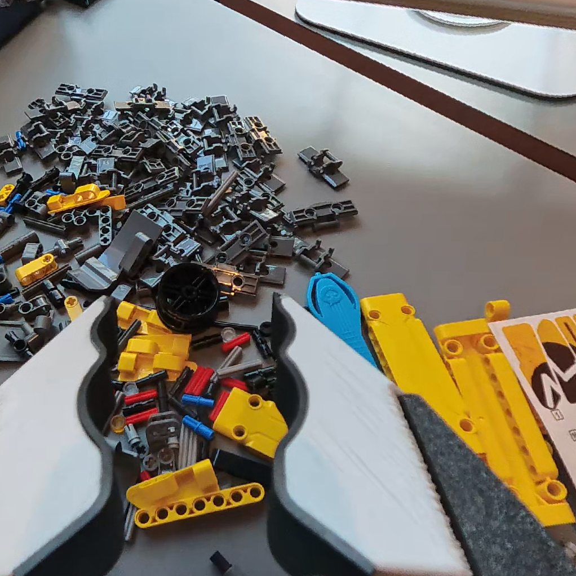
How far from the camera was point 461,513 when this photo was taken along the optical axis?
73 mm

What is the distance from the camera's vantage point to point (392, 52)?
391mm

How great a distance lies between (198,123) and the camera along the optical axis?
323mm

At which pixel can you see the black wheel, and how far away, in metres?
(187, 288), 0.219 metres

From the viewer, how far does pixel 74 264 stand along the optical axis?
0.813 feet

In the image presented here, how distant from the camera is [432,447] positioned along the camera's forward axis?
0.282 ft

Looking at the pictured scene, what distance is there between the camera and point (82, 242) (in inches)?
9.99

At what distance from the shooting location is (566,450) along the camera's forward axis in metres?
0.204

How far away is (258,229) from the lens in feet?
0.827
